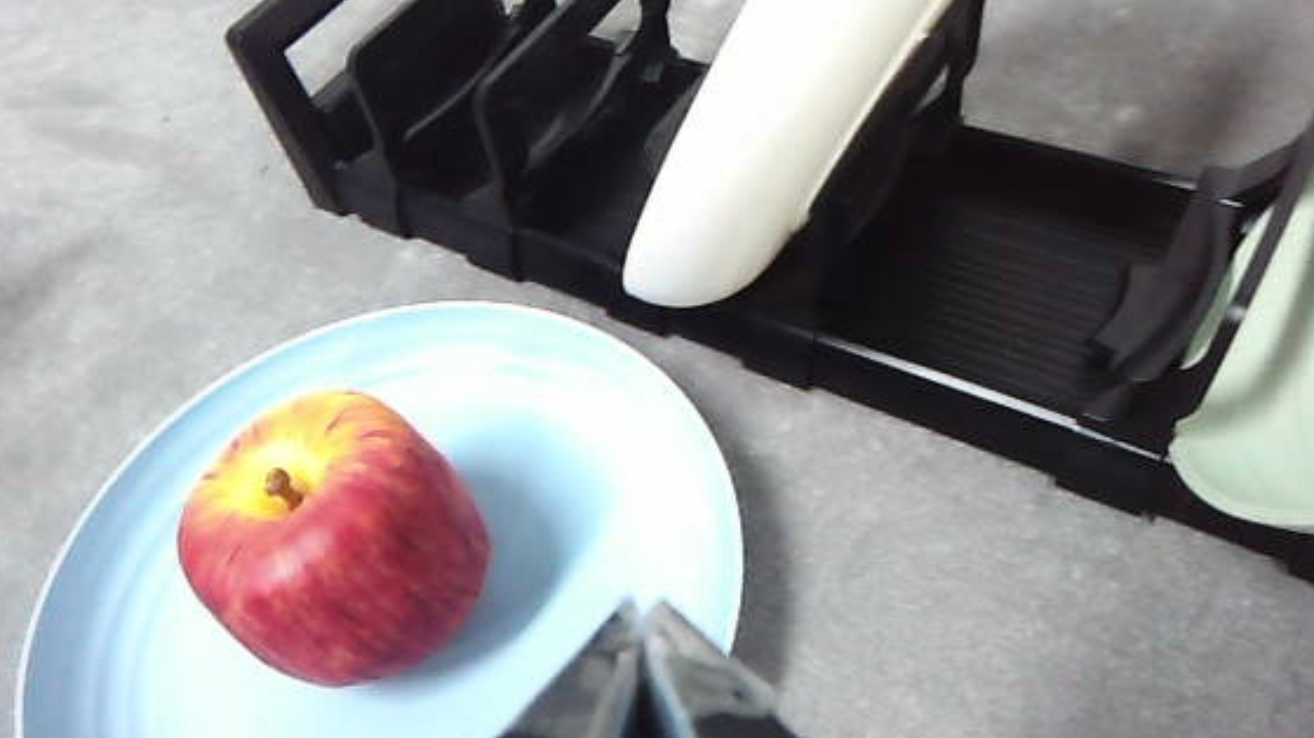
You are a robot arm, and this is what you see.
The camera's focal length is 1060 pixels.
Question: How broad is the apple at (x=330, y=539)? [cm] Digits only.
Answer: 7.4

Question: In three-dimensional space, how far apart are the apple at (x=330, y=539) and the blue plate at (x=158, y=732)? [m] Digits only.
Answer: 0.097

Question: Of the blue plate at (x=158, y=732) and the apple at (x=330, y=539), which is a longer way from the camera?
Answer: blue plate

